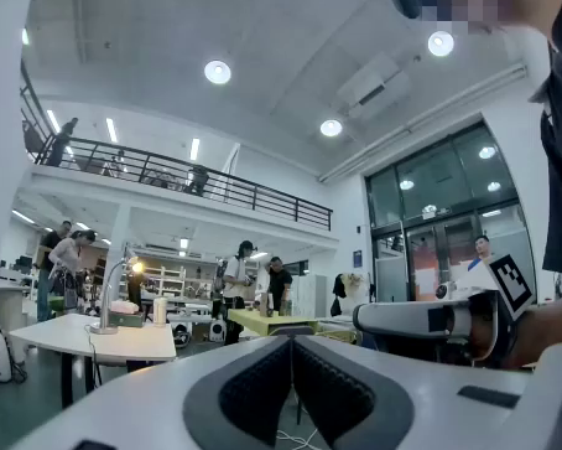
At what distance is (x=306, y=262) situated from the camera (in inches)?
264.47

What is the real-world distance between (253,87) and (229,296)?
480.6cm

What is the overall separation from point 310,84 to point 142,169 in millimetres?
4237

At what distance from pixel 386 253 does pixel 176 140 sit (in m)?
7.135

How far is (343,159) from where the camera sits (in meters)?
5.538

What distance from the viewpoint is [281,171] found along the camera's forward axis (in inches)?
216.40

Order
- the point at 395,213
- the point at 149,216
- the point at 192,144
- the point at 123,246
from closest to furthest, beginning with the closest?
the point at 123,246 < the point at 149,216 < the point at 395,213 < the point at 192,144

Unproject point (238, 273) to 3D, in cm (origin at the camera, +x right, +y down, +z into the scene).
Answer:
(-62.1, 68.9, 260.0)

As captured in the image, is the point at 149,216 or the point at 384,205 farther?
the point at 384,205

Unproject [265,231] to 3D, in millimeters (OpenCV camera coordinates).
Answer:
(-364, 142, 4370)

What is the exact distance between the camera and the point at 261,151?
17.256 ft

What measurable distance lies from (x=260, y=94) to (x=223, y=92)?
0.952m

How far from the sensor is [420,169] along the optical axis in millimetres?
3900

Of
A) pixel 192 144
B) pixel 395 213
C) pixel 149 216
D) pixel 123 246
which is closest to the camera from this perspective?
pixel 123 246

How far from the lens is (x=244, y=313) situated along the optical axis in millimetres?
2220

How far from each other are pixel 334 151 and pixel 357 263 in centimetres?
378.0

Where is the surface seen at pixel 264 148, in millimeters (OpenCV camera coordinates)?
(-483, -2198, 5216)

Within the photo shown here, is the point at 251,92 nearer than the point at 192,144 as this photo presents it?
Yes

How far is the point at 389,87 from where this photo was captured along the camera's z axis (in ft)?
10.923

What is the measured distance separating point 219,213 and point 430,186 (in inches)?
188.30

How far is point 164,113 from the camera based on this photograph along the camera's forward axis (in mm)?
3925

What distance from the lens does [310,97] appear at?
14.368 ft
